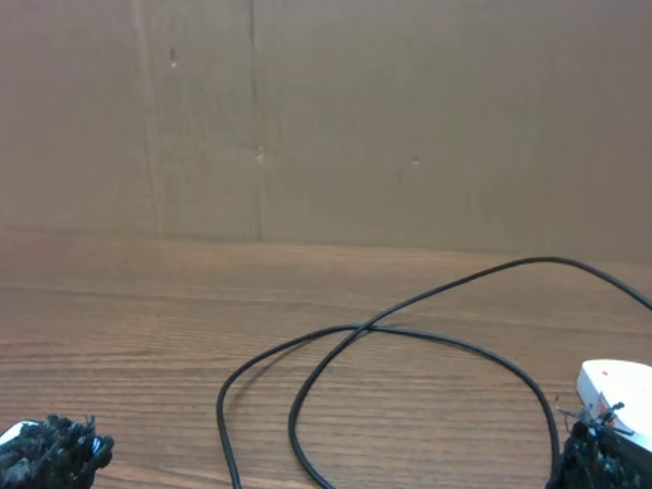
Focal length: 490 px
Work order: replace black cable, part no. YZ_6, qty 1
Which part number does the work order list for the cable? YZ_6
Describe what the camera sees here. A thin black cable lies in a loose loop, crossing over itself, on a brown wood-grain surface with a plain brownish panel behind it. A white object is partly visible at the right edge. Dark, rough-looking gripper tips show in the two bottom corners.
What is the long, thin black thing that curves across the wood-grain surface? It is a black cable.
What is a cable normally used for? Carrying power or signals
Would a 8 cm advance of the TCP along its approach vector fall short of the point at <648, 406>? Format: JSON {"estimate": true}
